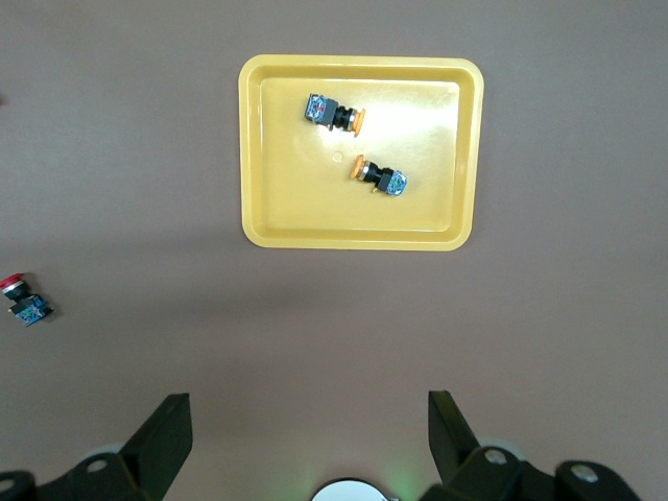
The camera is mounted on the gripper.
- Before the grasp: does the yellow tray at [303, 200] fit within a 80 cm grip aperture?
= Yep
